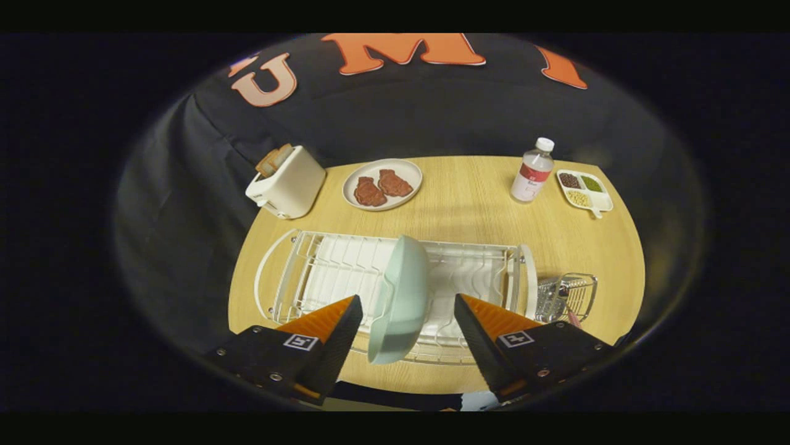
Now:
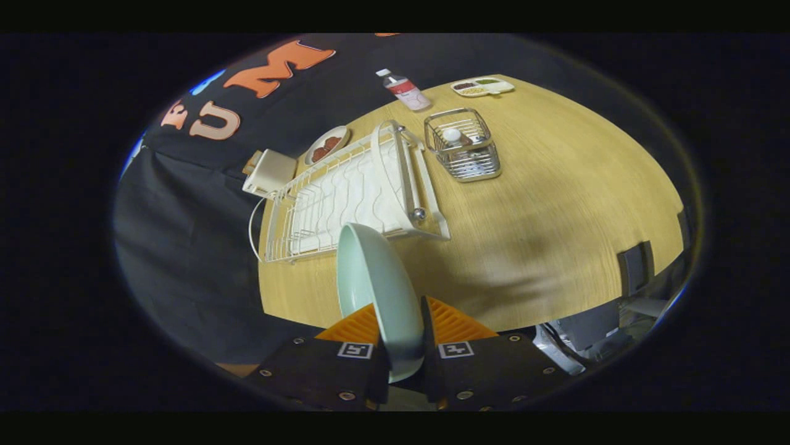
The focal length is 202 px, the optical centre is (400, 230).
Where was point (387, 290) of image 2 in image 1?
moved
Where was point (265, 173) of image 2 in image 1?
[285, 185]
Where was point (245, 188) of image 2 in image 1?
[253, 194]
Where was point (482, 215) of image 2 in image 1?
hidden
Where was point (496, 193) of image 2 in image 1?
hidden
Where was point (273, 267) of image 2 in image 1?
[264, 308]
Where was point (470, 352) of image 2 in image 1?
on the gripper
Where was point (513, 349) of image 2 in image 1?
on the gripper
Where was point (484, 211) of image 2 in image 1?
hidden
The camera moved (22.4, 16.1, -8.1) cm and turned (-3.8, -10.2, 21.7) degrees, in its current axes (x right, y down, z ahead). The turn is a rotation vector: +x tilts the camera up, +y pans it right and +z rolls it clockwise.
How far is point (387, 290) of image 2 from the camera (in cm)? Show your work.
Same point in image 1: it moved, so can't triangulate
Depth by eye ≈ 10.6 cm
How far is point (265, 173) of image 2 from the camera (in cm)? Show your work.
Same point in image 1: (285, 185)
Lens distortion: too large to triangulate
Depth by eye ≈ 53.8 cm
